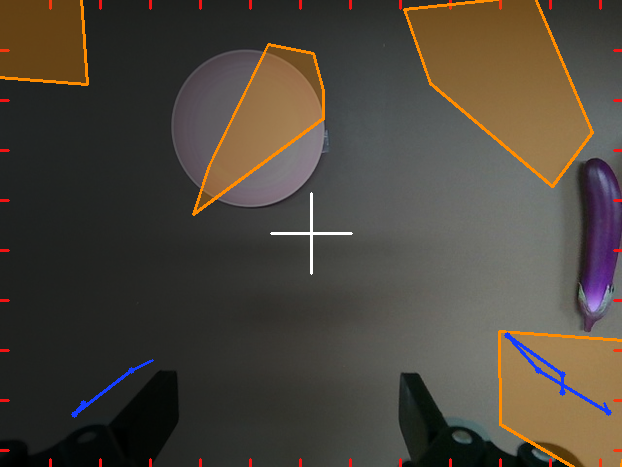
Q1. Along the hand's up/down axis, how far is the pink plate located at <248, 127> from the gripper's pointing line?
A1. 17.9 cm up

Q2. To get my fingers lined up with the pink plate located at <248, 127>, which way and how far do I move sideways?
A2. 7.8 cm left

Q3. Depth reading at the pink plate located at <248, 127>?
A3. about 50.4 cm

